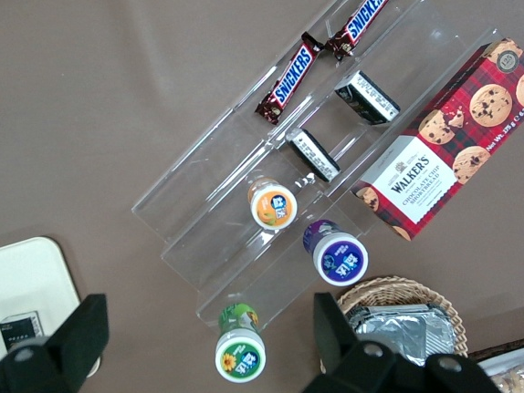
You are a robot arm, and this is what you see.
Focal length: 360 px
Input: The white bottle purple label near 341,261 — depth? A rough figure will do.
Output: It's roughly 37 centimetres from the lens.
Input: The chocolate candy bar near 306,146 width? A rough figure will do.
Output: Roughly 3 centimetres.
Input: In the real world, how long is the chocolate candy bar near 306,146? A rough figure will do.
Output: Around 8 centimetres long.
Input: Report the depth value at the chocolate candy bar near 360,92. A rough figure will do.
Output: Roughly 43 centimetres.
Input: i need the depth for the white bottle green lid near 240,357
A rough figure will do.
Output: It's 40 centimetres away.
